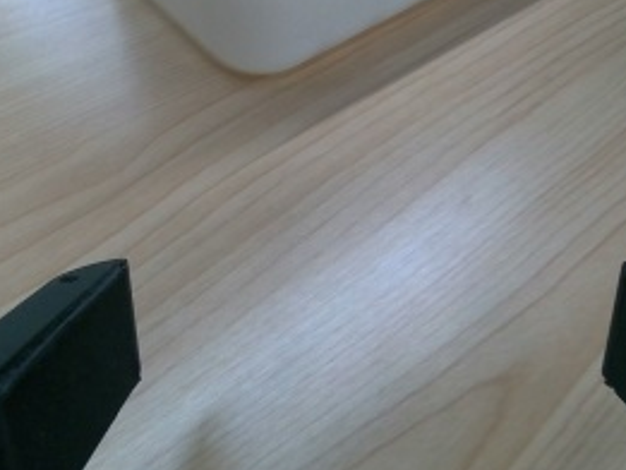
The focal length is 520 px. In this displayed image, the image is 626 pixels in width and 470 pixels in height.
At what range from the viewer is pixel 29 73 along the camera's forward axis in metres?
0.197

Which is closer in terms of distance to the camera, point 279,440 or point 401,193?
point 279,440

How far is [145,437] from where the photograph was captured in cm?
12.5

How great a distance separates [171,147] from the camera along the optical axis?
17.6 cm

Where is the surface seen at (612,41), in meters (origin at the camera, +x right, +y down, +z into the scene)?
(0.119, -0.077, 0.205)

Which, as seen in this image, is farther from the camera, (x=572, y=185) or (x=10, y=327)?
(x=572, y=185)

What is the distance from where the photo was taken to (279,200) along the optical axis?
0.163 m

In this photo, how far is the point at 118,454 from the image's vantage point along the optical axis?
0.123 m

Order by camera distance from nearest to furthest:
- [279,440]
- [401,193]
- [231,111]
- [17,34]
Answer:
[279,440] < [401,193] < [231,111] < [17,34]

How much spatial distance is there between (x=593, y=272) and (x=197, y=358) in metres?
0.114

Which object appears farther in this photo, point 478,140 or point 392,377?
point 478,140

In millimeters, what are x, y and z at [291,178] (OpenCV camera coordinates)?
(-7, -18, 168)

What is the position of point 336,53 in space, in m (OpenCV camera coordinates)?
(0.009, -0.069, 0.201)

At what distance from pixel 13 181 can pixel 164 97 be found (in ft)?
0.188

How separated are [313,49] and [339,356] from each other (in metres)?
0.109

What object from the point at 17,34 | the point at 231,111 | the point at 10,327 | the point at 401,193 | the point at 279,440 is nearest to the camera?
the point at 10,327

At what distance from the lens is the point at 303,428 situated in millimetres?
125

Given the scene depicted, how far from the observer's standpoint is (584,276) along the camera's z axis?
0.147 metres

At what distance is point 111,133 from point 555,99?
0.515 feet

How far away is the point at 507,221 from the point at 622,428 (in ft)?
0.209

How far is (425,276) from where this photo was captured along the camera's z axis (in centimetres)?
14.7

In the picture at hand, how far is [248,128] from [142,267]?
61 mm

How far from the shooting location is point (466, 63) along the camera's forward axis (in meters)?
0.198
